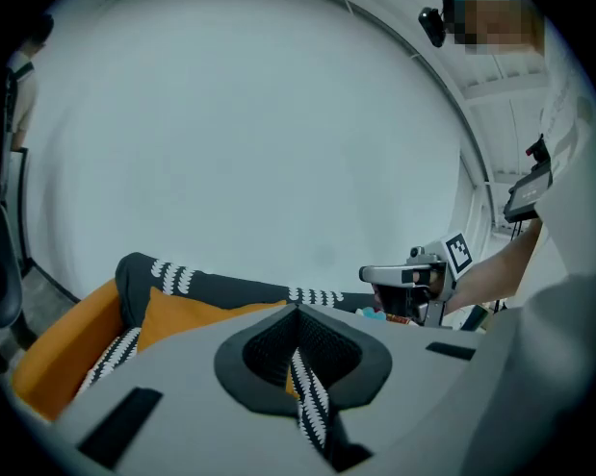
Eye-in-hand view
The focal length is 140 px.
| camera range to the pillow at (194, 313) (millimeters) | 377 |
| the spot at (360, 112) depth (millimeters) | 605 |
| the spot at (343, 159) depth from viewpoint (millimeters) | 634 |
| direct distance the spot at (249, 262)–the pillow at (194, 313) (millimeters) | 290 |
